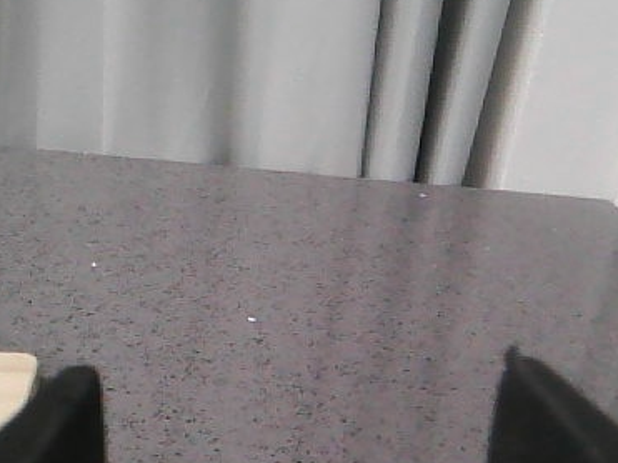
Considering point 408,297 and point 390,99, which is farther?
point 390,99

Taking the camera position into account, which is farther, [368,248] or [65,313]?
[368,248]

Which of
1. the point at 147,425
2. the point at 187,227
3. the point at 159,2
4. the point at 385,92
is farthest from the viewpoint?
the point at 385,92

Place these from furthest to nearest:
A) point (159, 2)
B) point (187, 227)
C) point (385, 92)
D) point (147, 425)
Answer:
point (385, 92), point (159, 2), point (187, 227), point (147, 425)

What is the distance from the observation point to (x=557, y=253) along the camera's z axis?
65.8 cm

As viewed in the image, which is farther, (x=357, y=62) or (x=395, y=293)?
(x=357, y=62)

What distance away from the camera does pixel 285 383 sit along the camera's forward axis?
0.46 meters

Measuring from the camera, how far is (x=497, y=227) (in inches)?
27.13

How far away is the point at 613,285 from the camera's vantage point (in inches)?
24.45

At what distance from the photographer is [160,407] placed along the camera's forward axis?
0.43 m

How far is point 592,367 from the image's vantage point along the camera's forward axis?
1.707ft

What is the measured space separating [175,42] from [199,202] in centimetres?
14.0

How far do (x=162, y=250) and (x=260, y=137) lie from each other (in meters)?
0.19

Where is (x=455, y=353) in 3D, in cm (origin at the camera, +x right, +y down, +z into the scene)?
(9.2, 7.6, 51.4)

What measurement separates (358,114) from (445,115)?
0.08 metres

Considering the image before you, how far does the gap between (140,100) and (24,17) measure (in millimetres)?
116

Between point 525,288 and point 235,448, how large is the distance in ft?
0.92

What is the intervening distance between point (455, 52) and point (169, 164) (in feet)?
0.90

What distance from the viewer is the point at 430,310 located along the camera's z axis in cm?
55.5

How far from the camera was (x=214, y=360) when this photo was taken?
0.47 m

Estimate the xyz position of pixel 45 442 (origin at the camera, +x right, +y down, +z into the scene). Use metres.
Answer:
(-0.029, 0.023, 0.090)

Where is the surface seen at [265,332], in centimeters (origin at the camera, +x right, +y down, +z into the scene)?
(-2.7, 6.2, 50.7)

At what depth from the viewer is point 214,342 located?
0.49m
